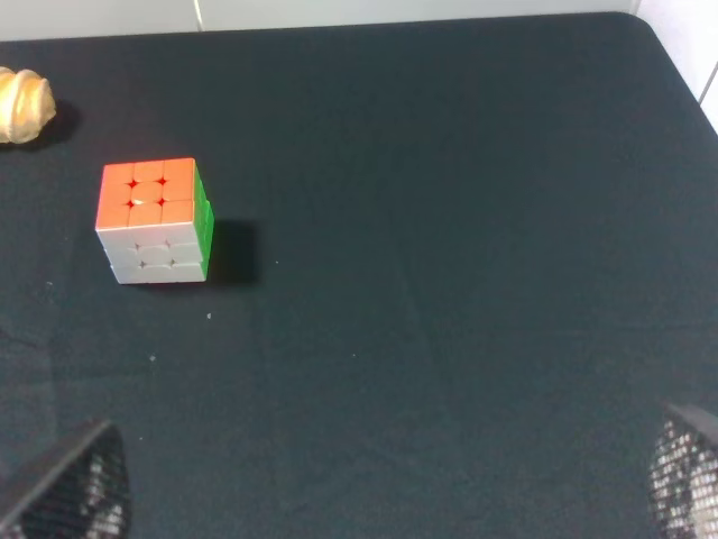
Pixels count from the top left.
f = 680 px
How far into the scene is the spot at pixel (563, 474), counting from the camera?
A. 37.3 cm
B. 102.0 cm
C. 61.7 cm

A.

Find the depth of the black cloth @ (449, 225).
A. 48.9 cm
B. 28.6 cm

A.

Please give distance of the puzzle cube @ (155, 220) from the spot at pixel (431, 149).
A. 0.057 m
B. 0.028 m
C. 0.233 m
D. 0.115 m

C.

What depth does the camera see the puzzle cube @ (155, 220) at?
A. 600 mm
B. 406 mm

B.

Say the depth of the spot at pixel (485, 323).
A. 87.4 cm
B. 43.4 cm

B.

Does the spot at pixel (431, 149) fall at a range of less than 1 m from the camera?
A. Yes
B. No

A.

